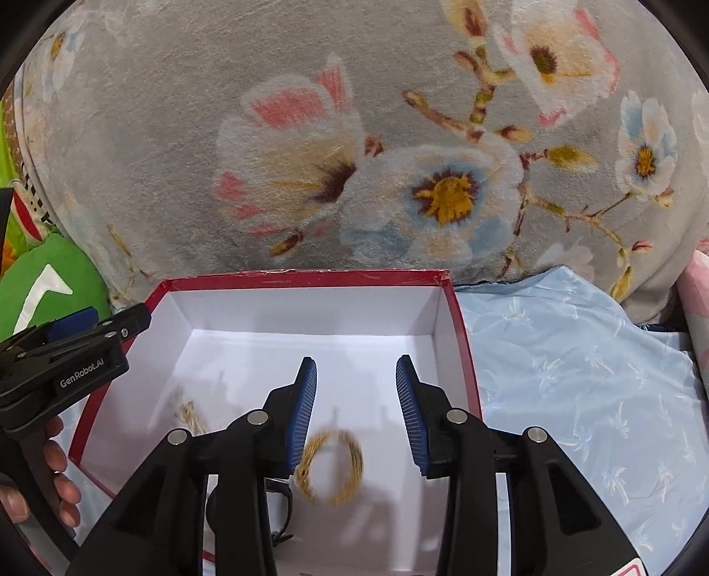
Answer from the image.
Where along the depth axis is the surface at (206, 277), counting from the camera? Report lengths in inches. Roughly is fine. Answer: 11 inches
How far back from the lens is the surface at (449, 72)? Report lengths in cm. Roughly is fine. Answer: 17 centimeters
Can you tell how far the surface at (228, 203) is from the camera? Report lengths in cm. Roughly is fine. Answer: 28 centimeters
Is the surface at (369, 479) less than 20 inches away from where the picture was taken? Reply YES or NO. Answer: YES
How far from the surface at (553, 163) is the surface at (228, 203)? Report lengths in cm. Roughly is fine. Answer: 38 centimeters
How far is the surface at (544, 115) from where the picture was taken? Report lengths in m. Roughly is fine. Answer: 0.18 meters
